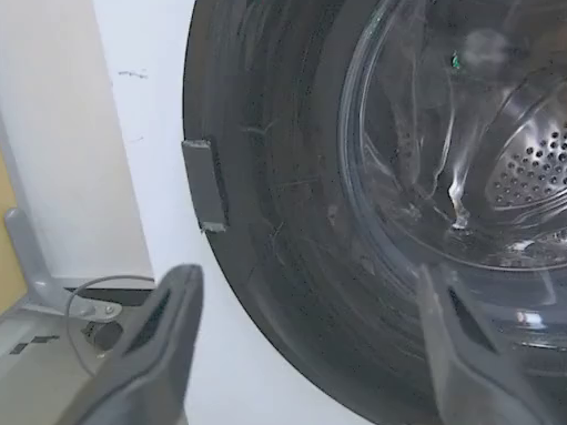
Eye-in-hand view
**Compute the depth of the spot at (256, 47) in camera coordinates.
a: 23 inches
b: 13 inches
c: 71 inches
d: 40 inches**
b

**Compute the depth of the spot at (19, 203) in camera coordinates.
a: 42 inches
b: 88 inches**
a

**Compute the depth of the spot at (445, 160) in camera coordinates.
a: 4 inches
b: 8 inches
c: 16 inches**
c

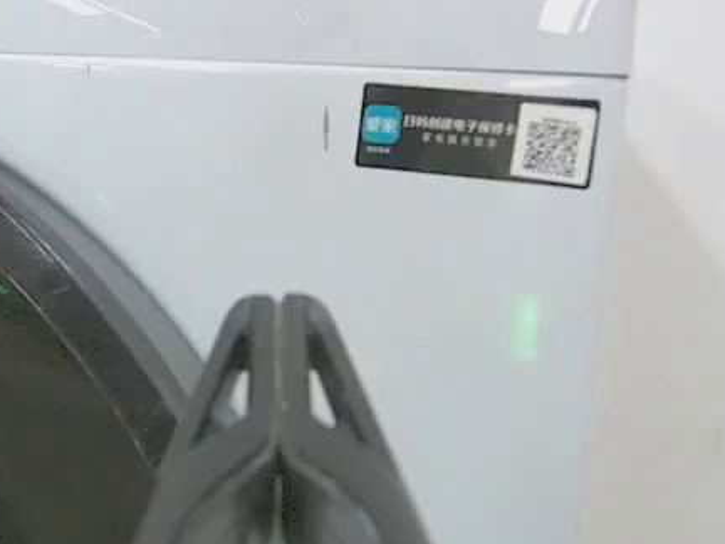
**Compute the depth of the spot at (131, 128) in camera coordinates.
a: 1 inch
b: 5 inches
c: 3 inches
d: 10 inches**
d

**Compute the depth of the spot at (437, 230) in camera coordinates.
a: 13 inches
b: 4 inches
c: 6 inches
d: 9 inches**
d

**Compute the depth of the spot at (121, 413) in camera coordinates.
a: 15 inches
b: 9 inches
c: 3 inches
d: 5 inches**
b

